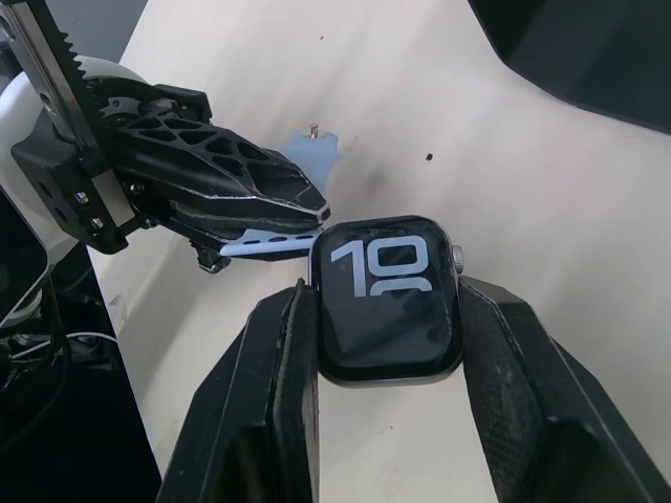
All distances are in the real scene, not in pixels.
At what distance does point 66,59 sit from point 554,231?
0.155 meters

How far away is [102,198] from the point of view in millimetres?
138

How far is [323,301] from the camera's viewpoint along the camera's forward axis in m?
0.094

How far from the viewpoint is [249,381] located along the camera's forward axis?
0.062m

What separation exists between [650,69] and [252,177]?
12.5 centimetres

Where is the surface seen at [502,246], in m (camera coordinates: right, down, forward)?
(0.058, 0.000, 0.144)

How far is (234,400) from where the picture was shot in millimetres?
60

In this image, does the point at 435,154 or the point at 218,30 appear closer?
the point at 435,154

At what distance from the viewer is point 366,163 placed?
19.6cm

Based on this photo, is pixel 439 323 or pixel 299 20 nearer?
pixel 439 323

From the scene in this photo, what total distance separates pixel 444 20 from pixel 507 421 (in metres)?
0.184

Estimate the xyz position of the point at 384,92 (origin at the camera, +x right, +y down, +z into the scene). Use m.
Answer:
(0.024, -0.076, 0.203)

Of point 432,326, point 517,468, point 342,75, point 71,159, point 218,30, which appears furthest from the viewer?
point 218,30

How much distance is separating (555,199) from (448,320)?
7.7 centimetres

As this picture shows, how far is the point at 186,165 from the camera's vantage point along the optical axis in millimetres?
118

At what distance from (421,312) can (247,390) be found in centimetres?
4.2

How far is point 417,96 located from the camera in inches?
7.40

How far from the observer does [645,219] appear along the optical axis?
12.0 cm

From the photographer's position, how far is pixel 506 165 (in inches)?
5.98

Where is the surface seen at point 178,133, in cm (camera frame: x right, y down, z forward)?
(-4.8, -3.5, 12.7)

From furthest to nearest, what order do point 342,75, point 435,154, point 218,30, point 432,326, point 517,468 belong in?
point 218,30 > point 342,75 > point 435,154 > point 432,326 > point 517,468

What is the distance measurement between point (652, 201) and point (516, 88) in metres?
0.065
